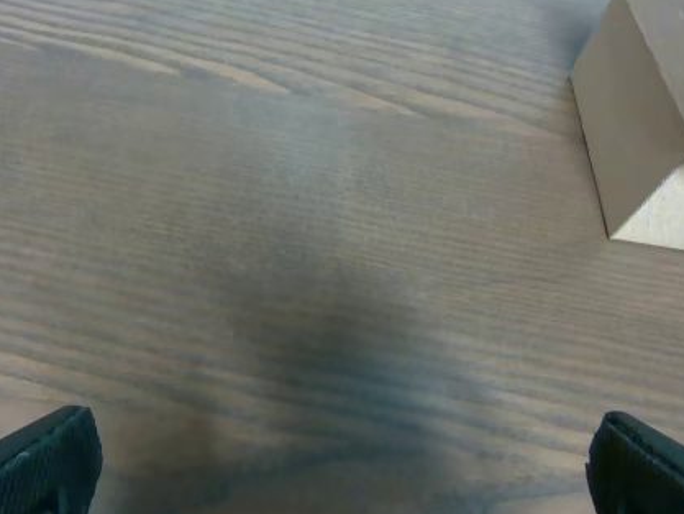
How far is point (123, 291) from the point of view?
0.704 ft

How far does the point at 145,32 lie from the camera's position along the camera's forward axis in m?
0.303

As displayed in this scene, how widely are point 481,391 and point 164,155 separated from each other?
180 millimetres

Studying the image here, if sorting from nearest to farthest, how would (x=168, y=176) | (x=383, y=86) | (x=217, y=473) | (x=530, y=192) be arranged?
(x=217, y=473)
(x=168, y=176)
(x=530, y=192)
(x=383, y=86)

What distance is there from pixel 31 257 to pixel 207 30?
17.1 centimetres

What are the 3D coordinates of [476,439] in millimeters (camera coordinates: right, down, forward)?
(51, 69, 201)

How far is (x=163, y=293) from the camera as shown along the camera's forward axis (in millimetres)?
217

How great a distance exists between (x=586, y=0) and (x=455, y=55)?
0.462 feet

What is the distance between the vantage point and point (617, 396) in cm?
21.8

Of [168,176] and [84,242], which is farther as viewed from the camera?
[168,176]

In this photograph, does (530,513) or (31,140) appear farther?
(31,140)

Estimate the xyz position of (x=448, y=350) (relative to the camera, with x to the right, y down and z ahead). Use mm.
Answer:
(44, 38, 220)

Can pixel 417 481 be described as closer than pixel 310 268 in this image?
Yes

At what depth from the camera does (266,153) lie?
10.45 inches

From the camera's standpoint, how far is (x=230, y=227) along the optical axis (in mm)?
238

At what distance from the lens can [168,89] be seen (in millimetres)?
281

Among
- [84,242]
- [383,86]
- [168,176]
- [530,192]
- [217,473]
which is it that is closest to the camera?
[217,473]

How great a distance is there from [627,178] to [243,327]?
19.5cm

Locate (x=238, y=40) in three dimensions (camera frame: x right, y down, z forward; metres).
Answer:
(-0.061, -0.127, 0.311)

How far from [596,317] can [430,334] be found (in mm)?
79

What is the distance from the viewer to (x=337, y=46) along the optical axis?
319 mm

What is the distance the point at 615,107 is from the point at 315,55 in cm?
16.8

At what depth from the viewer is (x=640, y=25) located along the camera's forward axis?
25.2cm
